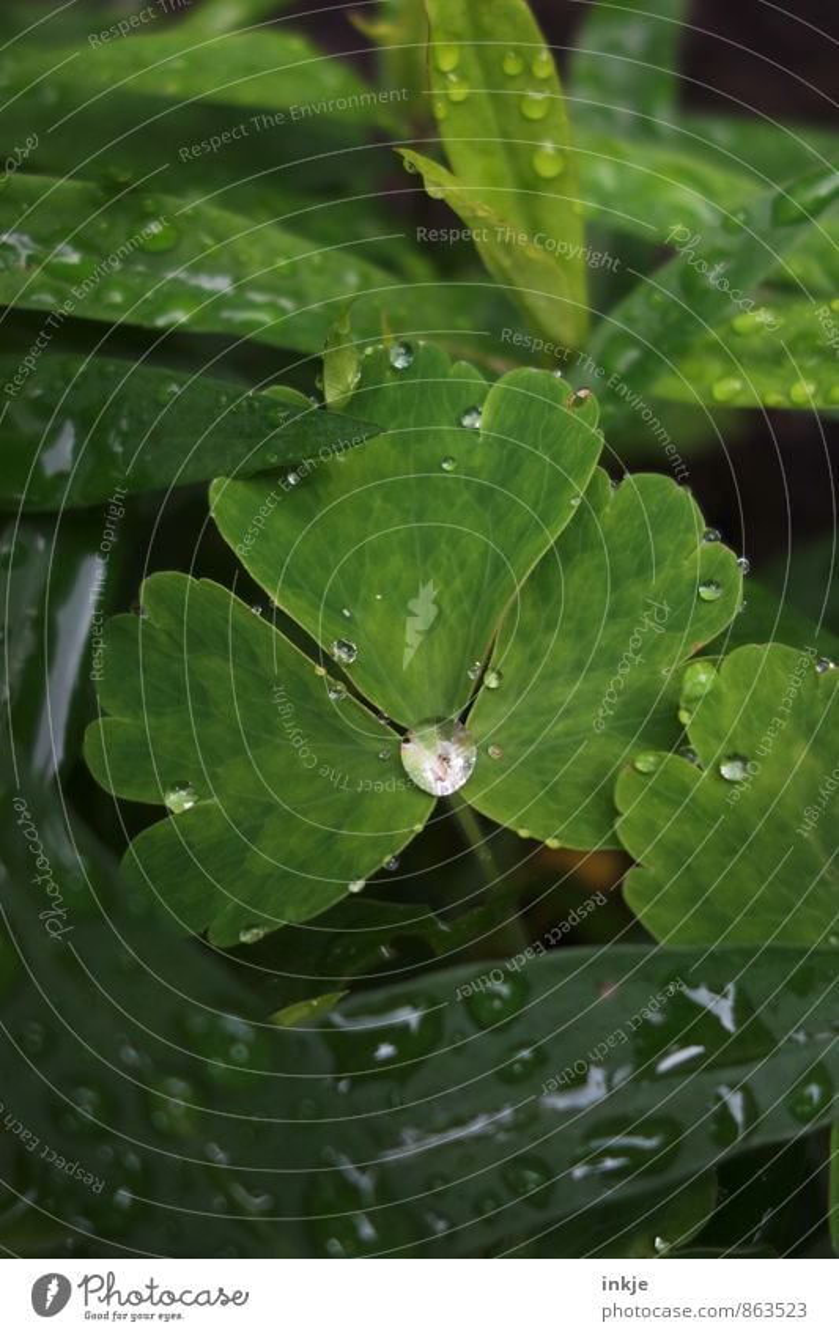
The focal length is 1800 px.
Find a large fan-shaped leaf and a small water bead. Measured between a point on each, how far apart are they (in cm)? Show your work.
Large fan-shaped leaf: pixel (421, 524), depth ≈ 12.2 cm
Small water bead: pixel (439, 756), depth ≈ 12.2 cm
Offset across the image ≈ 1.6 cm
Depth offset = 12.2 − 12.2 = 0.0 cm
Total distance = √(offset across the image² + depth offset²) = √(1.6² + 0.0²) = 1.6 cm
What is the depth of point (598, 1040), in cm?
11.8
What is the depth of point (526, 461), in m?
0.121
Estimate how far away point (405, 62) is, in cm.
14.2
